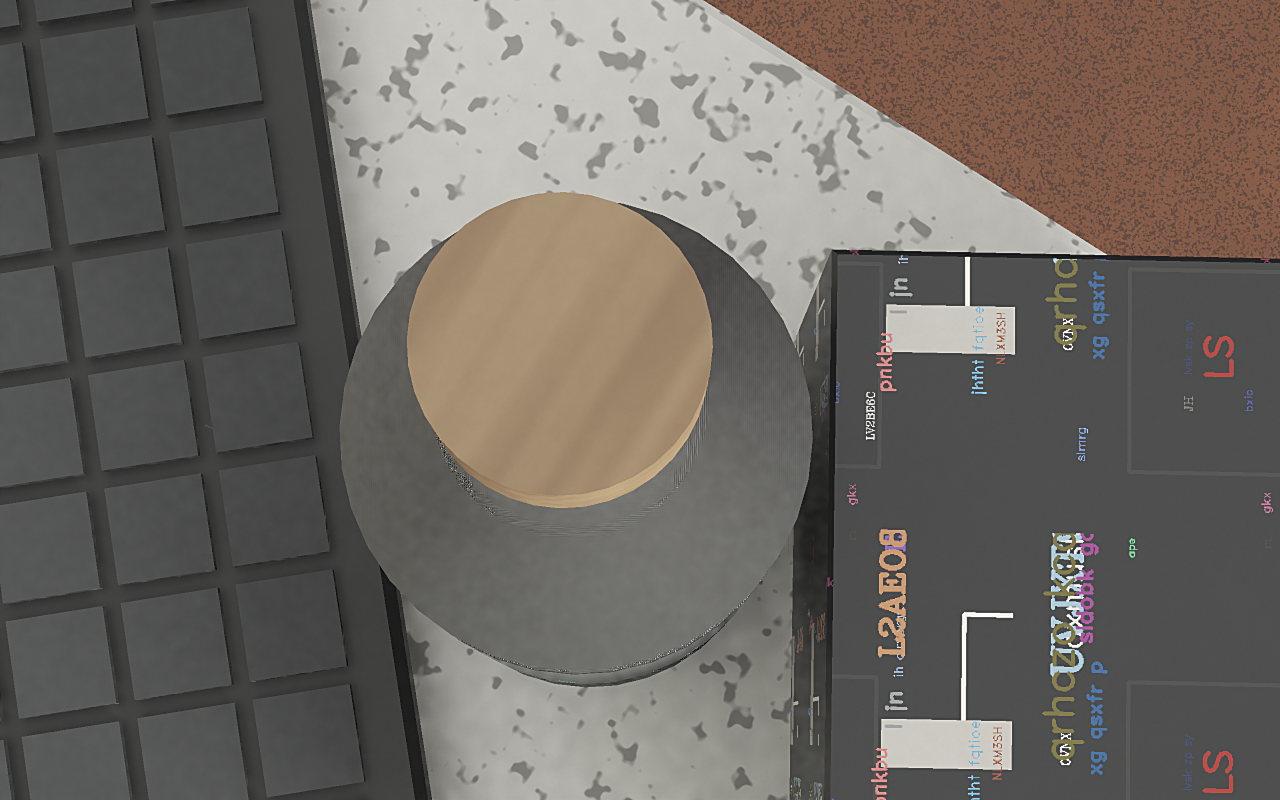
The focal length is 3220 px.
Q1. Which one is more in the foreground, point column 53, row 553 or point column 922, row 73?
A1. point column 53, row 553

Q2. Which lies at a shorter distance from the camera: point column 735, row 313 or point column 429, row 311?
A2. point column 429, row 311

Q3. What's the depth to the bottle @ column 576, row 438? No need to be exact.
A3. about 314 millimetres

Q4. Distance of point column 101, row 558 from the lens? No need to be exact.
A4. about 530 millimetres

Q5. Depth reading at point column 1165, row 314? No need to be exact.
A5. about 449 millimetres

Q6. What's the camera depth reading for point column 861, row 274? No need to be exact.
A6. about 449 millimetres

